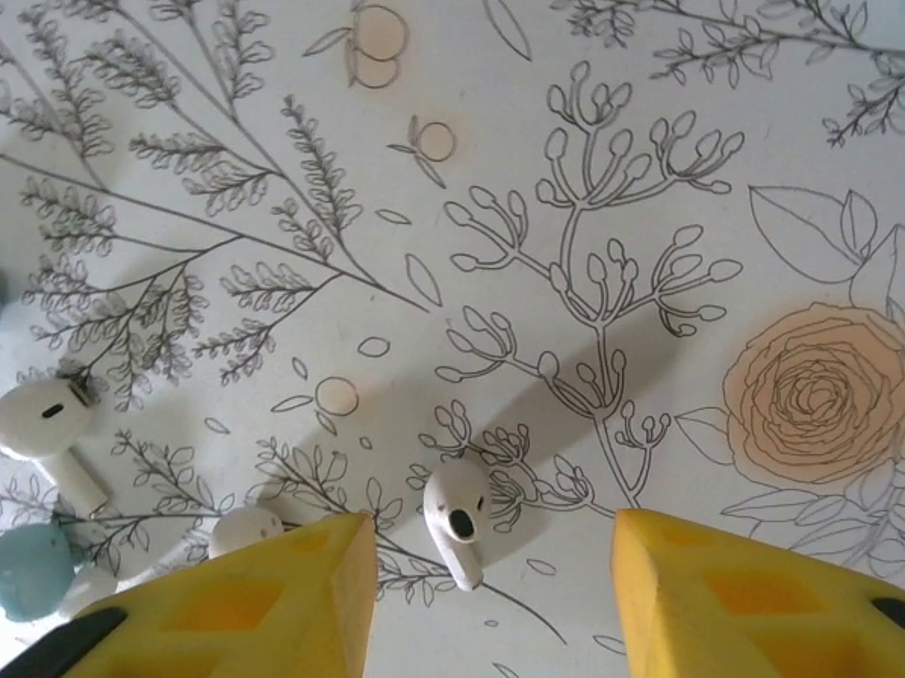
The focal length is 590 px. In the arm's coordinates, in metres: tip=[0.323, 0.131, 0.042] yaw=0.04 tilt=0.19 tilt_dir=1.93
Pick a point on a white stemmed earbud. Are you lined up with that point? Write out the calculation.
White stemmed earbud: at (457, 489)
Going straight down, the gripper lands at: (501, 448)
Offset right in the picture ~ -0.008 m
Offset up in the picture ~ -0.005 m
Picture right, in the arm's axes = (cos(yaw), sin(yaw)) = (cos(0.04), sin(0.04)) = (0.999, 0.040)
Picture up, in the arm's axes = (-sin(yaw), cos(yaw)) = (-0.040, 0.999)
Move = offset right * picture right + offset up * picture up = -0.008 * (0.999, 0.040) + (-0.005) * (-0.040, 0.999) = (-0.008, -0.005) m
New position = tip + move = (0.323, 0.131) + (-0.008, -0.005) = (0.315, 0.126) m
Length of the move = sqrt((-0.008)**2 + (-0.005)**2) = 0.009 m
Lined up (within 0.02 m)? 0.009 < 0.02, so yes
